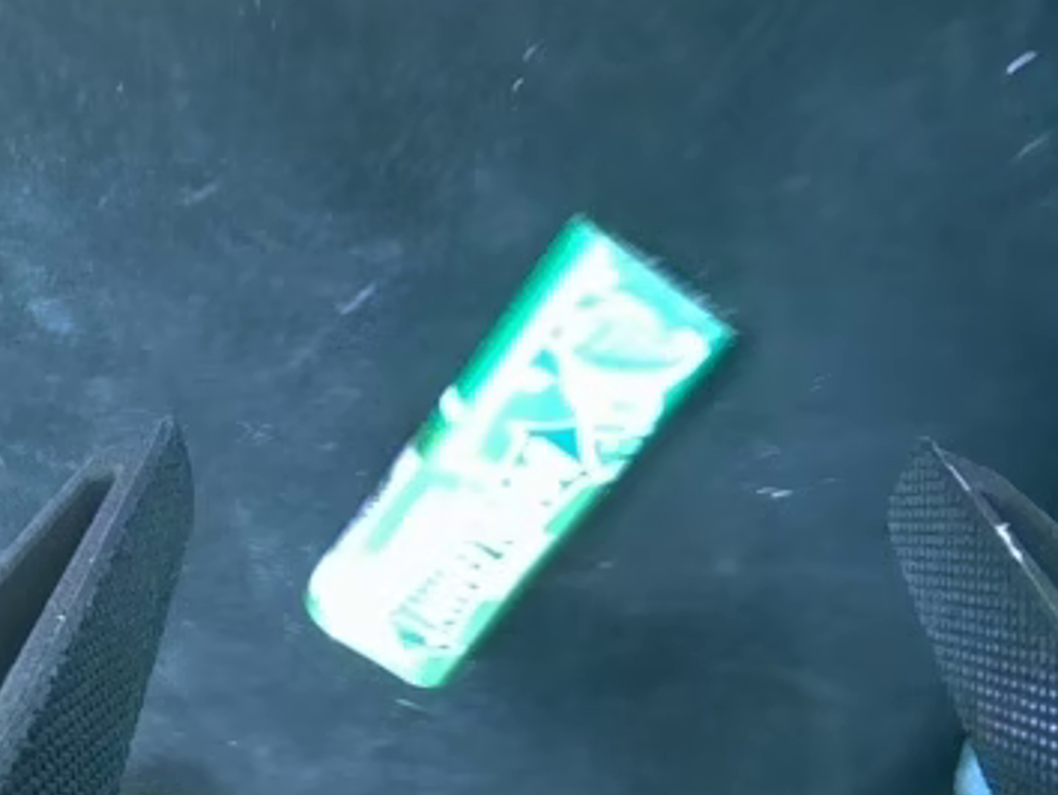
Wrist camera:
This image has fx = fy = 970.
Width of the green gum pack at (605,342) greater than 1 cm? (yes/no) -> Yes.
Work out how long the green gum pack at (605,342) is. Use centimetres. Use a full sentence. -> A ruler laid along the green gum pack at (605,342) would read about 8 cm.
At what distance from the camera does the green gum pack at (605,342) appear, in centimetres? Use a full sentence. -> From the viewpoint of this photo, the green gum pack at (605,342) is 14 cm away.
